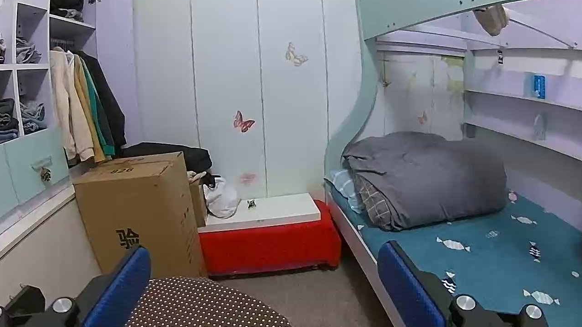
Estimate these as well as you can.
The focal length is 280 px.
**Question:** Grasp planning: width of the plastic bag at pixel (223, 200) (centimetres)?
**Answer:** Approximately 20.5 cm.

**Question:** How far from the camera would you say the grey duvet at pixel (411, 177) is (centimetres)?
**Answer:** 120.1 cm.

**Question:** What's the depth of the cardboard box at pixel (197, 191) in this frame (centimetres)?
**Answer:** I'd estimate 147.9 cm.

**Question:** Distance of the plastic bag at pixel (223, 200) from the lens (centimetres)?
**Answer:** The plastic bag at pixel (223, 200) sits about 157.7 cm away.

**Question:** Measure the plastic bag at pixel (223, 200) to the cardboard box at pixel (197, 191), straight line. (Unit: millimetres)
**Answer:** Around 166 mm.

